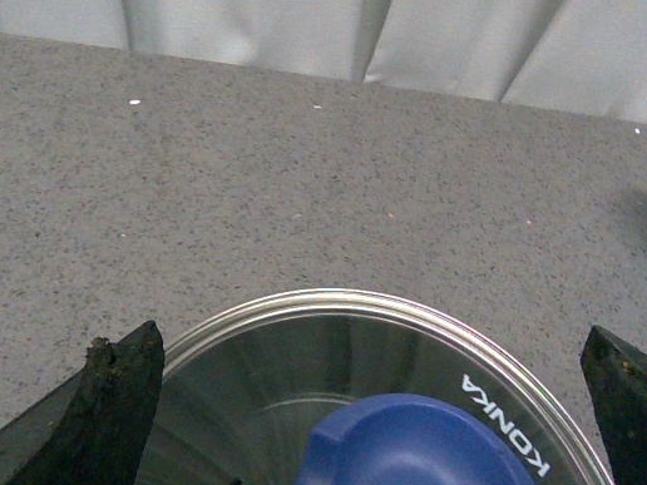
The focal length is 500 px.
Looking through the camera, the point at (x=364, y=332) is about 0.173 m away.
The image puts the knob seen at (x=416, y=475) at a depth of 0.104 m.
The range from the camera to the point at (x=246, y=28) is 0.390 m.
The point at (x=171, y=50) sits 0.413 m from the camera.
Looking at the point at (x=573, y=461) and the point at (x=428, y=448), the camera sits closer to the point at (x=428, y=448).
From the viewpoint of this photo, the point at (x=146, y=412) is 0.091 m away.
